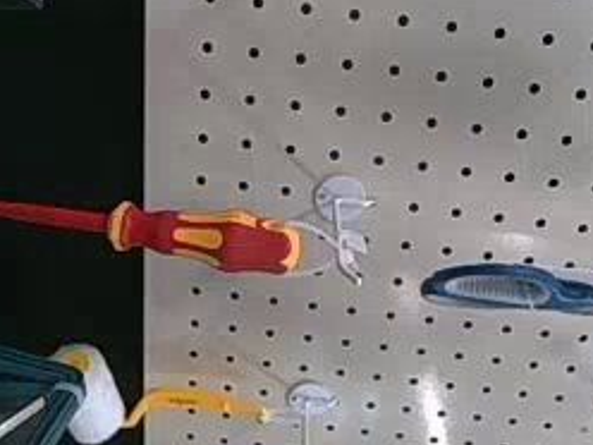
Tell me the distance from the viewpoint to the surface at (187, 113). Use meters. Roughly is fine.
roughly 0.33 meters
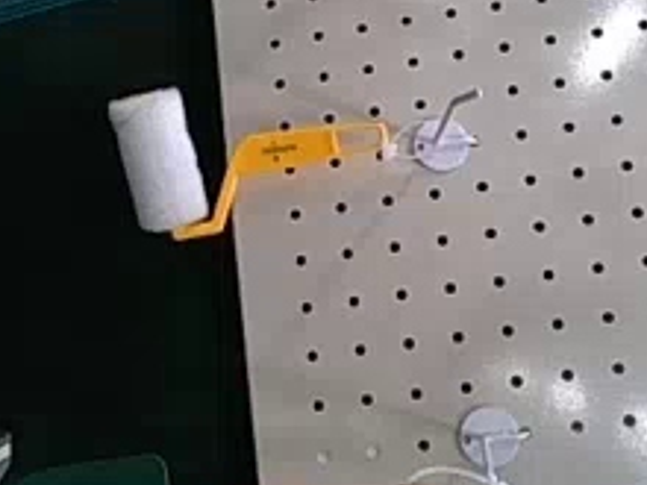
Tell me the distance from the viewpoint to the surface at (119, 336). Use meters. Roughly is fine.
roughly 0.41 meters
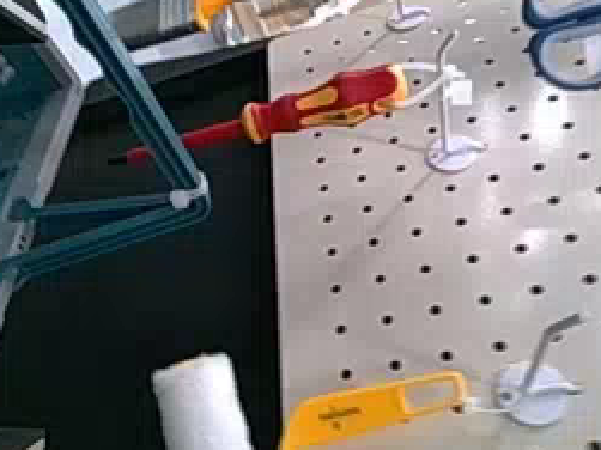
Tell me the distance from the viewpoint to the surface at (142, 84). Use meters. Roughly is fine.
roughly 0.20 meters
